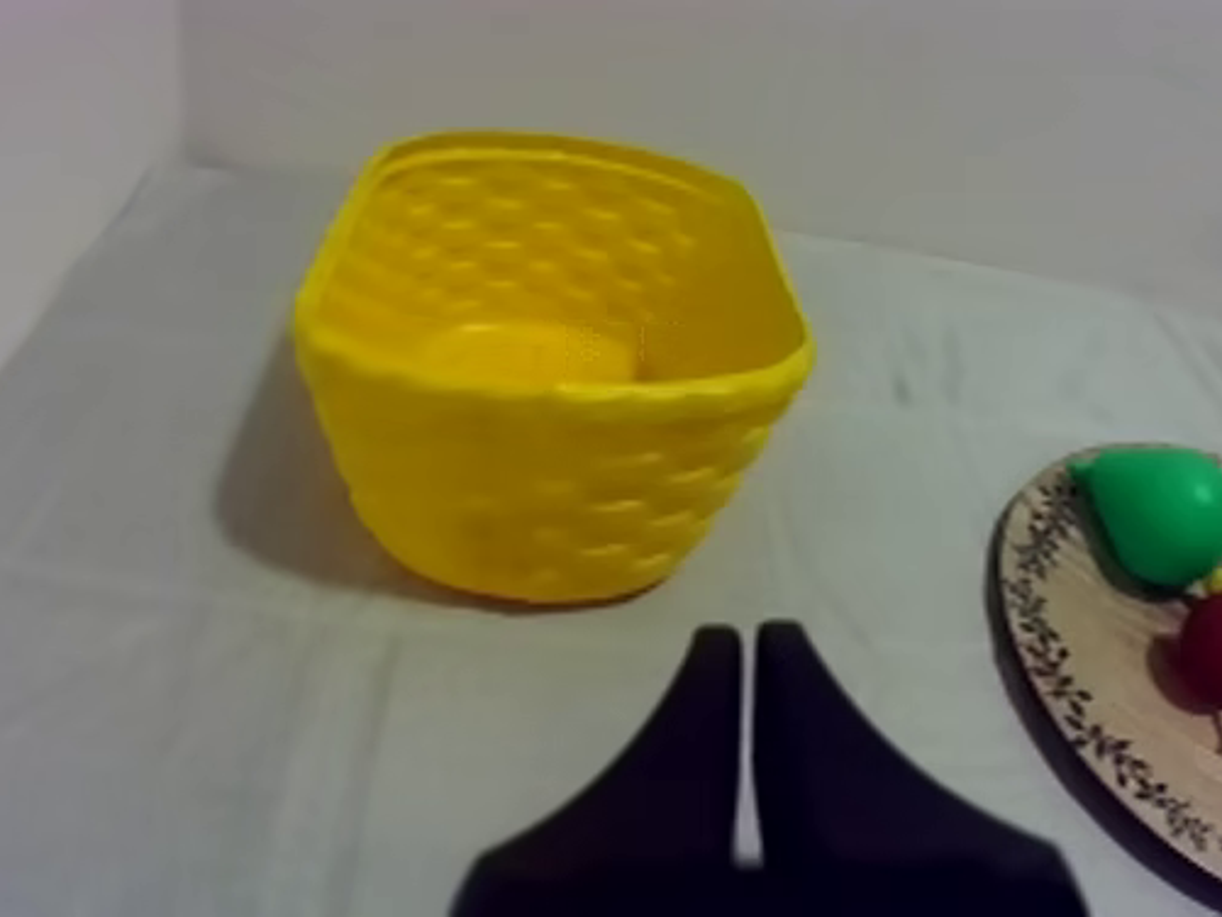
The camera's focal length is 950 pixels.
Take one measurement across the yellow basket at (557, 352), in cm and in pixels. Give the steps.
Actual span ≈ 17.1 cm
Opposite edges: (296, 319), (779, 416)
Apparent span = √((779 − 296)² + (416 − 319)²) = 493 px
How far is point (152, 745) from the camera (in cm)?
27.7
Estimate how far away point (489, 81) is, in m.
0.612
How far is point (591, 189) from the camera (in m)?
0.479
